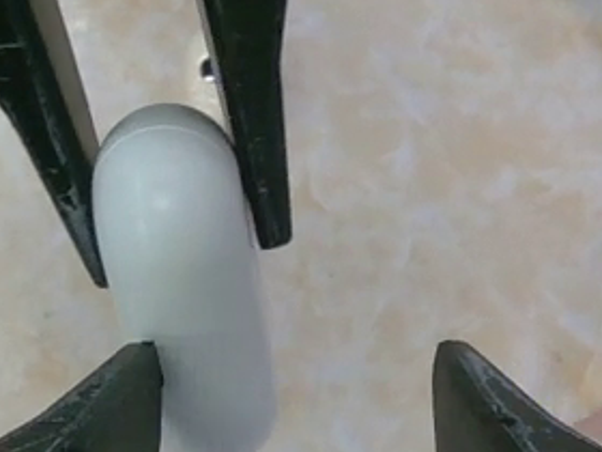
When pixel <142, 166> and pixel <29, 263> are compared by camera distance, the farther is pixel <29, 263>.
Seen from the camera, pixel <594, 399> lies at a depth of 19 inches.
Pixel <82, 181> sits 6 inches from the camera.
